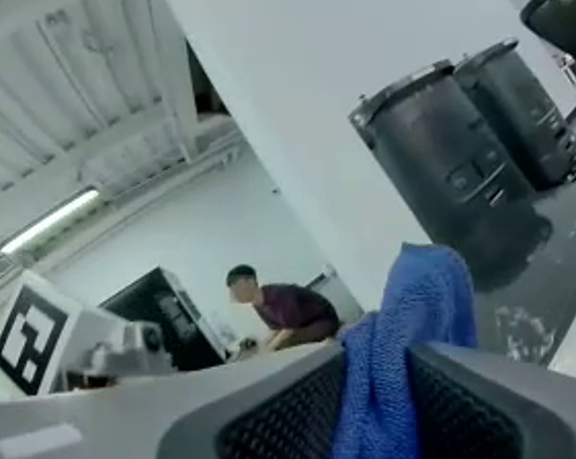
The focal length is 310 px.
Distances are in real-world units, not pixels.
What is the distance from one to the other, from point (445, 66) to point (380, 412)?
1.337 m

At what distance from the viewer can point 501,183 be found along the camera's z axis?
1058 millimetres

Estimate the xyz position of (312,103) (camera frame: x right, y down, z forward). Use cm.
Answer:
(6.0, -36.5, 86.0)

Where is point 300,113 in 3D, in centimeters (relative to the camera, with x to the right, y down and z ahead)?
(2.5, -32.6, 84.8)

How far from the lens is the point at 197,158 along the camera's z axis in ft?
13.253

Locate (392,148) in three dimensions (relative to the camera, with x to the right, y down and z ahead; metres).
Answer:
(0.392, -0.311, 1.108)

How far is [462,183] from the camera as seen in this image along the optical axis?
1.041 m

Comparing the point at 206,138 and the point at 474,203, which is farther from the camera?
the point at 206,138

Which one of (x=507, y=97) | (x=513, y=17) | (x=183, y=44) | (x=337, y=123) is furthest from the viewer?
(x=513, y=17)

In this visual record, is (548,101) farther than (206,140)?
No

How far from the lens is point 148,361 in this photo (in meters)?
0.199

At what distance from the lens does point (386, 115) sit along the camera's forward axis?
3.571 feet

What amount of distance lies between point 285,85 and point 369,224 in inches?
18.58

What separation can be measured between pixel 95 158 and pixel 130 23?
4.444 feet

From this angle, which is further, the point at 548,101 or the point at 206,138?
the point at 206,138

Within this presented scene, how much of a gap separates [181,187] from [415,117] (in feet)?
11.672

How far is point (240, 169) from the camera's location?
4.323 metres

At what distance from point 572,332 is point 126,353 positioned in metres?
0.317

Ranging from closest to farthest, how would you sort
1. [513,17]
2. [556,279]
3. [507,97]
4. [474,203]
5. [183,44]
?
[556,279] → [474,203] → [507,97] → [183,44] → [513,17]

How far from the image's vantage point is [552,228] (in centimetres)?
29.7

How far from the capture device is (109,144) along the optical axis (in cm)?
280.7

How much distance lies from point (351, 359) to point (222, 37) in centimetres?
99.4

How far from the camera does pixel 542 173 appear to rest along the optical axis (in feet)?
4.106
